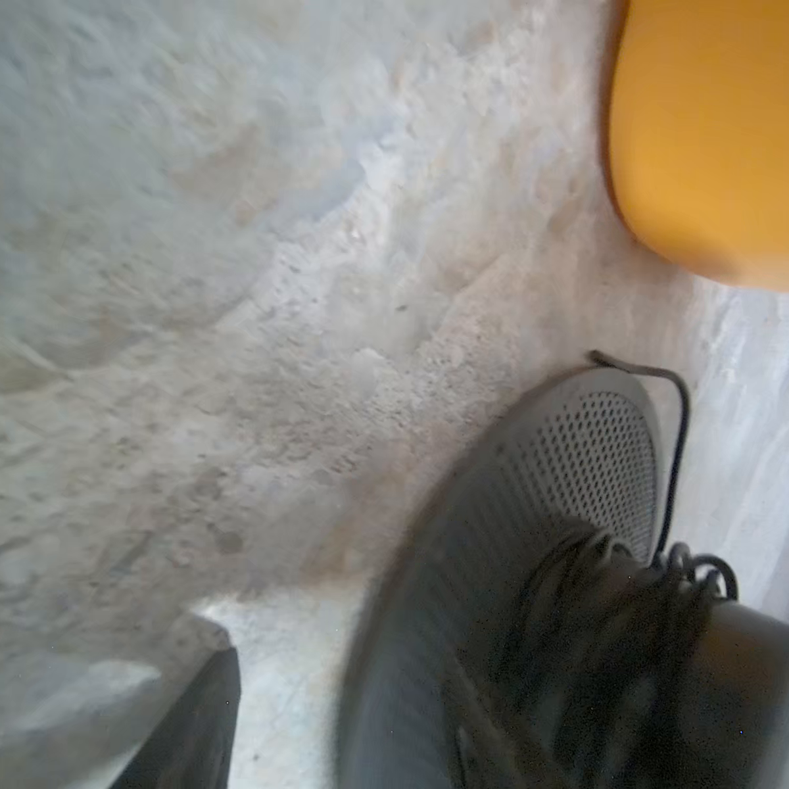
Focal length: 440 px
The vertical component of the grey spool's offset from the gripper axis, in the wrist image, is one centimetre up.
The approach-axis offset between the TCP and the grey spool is six centimetres.
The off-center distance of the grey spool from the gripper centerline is seven centimetres to the right.
